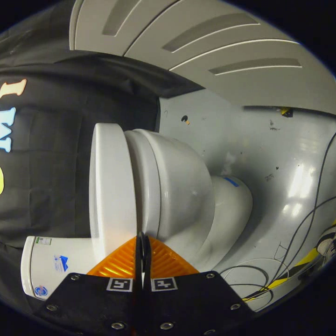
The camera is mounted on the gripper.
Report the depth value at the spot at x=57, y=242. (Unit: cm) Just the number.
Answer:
38.3
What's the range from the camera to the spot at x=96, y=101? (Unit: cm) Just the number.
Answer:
80.5
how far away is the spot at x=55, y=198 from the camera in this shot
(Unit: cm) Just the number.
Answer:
80.7
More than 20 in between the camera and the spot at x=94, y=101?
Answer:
yes
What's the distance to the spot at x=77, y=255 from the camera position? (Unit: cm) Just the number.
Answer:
35.8
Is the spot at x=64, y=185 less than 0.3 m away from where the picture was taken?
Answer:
no
